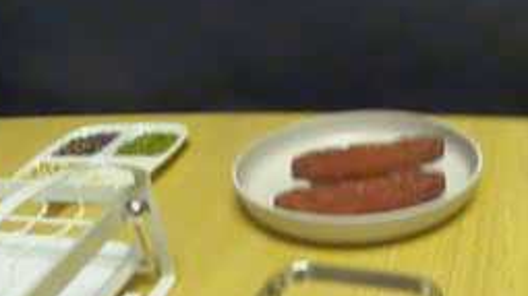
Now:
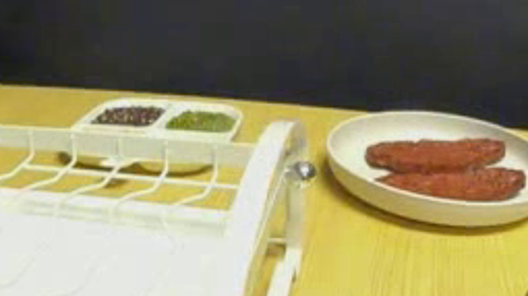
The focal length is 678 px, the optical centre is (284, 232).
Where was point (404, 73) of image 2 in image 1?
[373, 67]
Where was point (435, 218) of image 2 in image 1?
[323, 235]
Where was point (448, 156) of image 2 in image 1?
[374, 160]
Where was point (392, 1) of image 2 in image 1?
out of view
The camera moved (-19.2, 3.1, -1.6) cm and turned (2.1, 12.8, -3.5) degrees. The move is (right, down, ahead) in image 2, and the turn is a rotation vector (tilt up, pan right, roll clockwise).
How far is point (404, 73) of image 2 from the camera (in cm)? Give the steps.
Match in image 1: (373, 67)
Lens distortion: too large to triangulate
Depth ≈ 77.0 cm
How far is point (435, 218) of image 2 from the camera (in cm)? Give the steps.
Match in image 1: (323, 235)
Lens distortion: small
Without the rotation = (323, 235) rotated by (-2.1, -12.8, 3.5) degrees = (169, 258)
Disparity in x = 169 - 435 = -266 px
Pixels from centre = 169 - 284 = -115 px
Depth = (focal length * move right - pixels from centre * move ahead) / disparity = (678 * (-19.2) - (-115) * (-1.6)) / (-266) = (-13017.6 - 184) / (-266) = -13201.6 / (-266) = 49.6 cm
